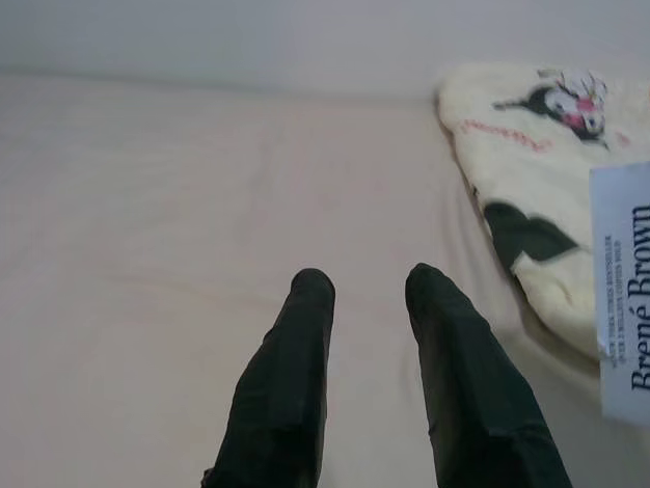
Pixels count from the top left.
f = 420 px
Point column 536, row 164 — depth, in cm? The depth is 61.1 cm.
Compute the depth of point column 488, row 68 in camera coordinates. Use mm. I'd estimate 841 mm.
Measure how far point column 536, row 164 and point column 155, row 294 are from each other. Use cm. Close to 54.2 cm.
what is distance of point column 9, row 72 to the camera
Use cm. Point column 9, row 72 sits about 94.4 cm away.
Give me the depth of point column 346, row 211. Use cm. Roughly 59.7 cm.
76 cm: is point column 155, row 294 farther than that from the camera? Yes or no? No.
